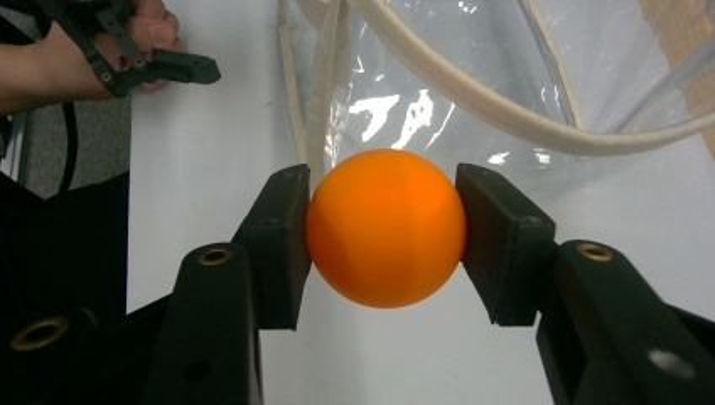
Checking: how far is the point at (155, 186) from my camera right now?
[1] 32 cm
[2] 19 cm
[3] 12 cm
1

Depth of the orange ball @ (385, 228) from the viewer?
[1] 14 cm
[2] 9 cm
2

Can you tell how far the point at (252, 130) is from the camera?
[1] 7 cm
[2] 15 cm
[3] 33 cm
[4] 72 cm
3

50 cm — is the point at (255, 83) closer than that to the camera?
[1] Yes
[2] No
1

